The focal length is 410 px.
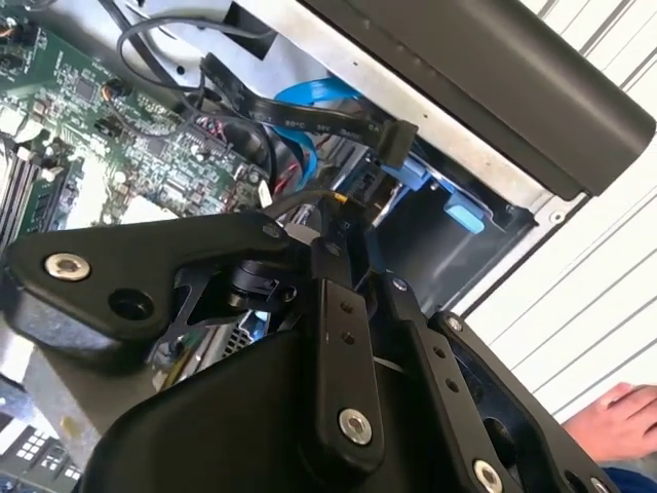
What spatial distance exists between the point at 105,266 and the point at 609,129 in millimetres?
152

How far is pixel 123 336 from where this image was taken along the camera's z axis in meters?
0.066

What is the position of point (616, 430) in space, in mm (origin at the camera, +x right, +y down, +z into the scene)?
(383, 246, 532)

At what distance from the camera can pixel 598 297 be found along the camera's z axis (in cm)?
34.7

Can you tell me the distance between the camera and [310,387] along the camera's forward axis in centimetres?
7.1

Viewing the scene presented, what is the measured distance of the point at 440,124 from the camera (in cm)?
13.4

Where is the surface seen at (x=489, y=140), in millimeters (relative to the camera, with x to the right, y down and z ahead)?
(54, -35, 136)

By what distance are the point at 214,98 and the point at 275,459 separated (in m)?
0.263

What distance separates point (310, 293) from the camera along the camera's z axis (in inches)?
3.89

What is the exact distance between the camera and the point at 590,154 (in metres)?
0.134

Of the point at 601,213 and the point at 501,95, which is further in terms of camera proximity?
the point at 601,213

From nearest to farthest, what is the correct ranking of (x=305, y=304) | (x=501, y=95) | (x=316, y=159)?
(x=305, y=304), (x=501, y=95), (x=316, y=159)

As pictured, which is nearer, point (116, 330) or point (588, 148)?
point (116, 330)

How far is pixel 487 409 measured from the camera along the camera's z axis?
0.337ft

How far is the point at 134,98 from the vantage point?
28.2 cm

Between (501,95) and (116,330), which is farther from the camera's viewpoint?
(501,95)

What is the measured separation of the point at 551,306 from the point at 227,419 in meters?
0.362

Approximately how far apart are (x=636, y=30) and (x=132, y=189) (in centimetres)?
36.3

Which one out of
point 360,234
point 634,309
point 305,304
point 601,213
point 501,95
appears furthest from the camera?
point 634,309

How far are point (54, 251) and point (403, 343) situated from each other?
0.076 m

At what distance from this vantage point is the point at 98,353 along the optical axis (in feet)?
0.217

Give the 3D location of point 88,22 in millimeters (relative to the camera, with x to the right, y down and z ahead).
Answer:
(-161, -151, 272)

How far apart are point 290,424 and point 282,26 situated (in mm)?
112
